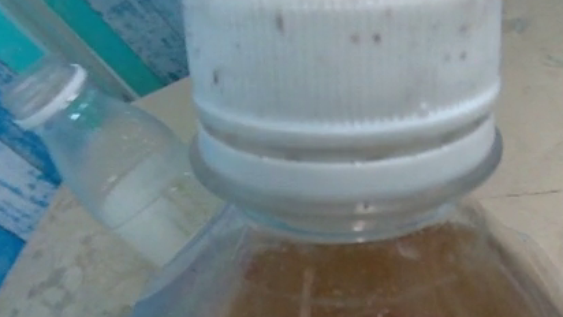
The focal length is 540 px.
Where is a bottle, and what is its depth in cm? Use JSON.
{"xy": [122, 160], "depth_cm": 27.1}
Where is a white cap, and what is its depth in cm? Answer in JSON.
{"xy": [346, 63], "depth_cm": 3.9}
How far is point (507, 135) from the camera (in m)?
0.363
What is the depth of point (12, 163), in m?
0.652
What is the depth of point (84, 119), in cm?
26.0
